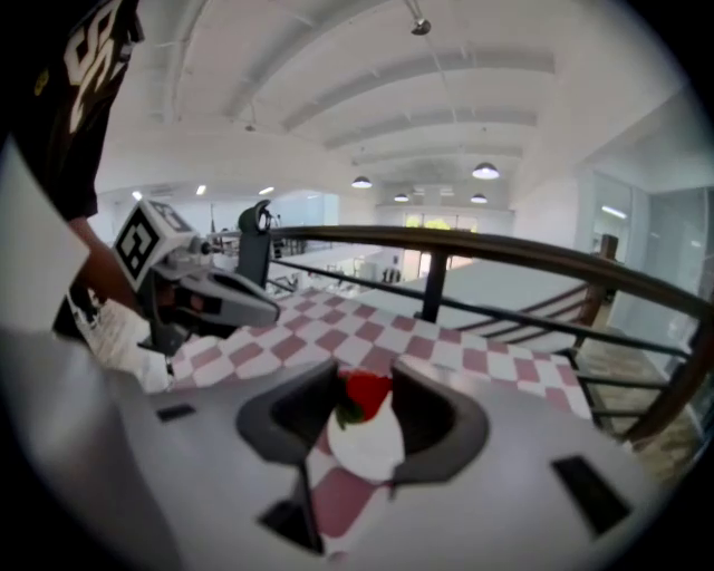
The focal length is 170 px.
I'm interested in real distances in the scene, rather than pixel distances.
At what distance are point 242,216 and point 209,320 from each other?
948 mm

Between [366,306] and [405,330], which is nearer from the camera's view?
[405,330]

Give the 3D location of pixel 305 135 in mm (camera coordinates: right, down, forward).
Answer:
(-1620, -4260, 3855)

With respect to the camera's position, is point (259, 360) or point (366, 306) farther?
point (366, 306)

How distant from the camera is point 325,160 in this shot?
4.854m

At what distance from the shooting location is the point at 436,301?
536 millimetres

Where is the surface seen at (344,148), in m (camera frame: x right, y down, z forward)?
(-0.534, -4.305, 4.614)

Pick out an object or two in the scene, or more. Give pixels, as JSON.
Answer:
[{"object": "plate", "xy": [367, 446]}, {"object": "strawberry", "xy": [365, 395]}]

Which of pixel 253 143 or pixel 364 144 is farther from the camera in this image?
pixel 364 144

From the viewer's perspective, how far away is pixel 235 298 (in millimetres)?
145

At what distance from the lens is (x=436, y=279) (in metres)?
0.522

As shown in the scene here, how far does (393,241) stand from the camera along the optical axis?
0.571m

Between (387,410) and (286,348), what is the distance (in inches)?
10.85

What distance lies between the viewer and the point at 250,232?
79.1 centimetres

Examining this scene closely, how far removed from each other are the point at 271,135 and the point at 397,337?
5.798 meters

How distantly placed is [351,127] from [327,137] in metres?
0.897

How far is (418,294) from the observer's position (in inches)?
23.17

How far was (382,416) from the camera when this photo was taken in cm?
23.5
